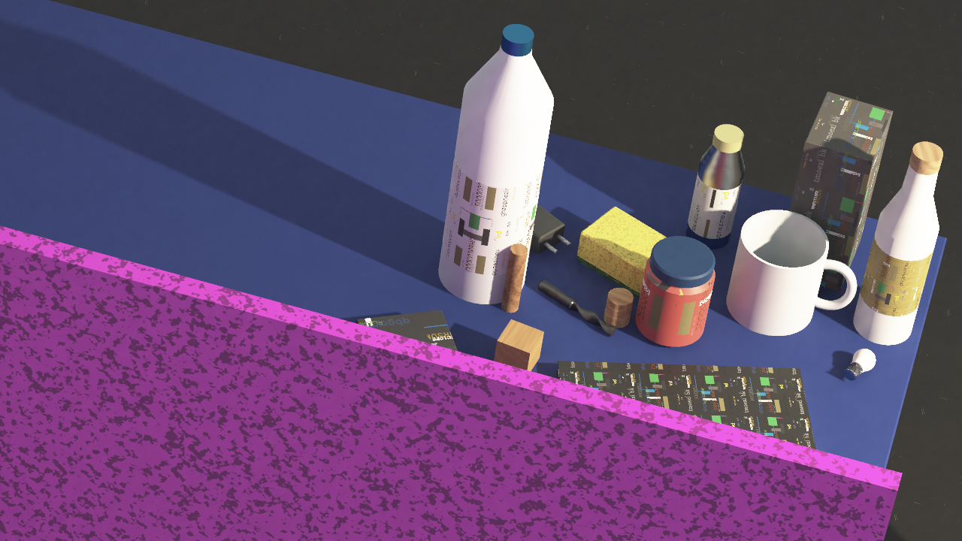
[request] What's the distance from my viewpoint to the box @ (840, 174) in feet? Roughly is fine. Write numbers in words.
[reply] Eleven feet.
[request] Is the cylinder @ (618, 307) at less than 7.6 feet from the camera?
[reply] No.
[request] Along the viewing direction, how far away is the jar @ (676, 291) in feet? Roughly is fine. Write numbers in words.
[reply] Eleven feet.
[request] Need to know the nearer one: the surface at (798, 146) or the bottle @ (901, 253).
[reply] The bottle @ (901, 253).
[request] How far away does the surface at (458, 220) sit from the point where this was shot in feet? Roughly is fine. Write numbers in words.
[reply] Eleven feet.
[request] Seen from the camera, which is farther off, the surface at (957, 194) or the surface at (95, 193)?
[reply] The surface at (957, 194).
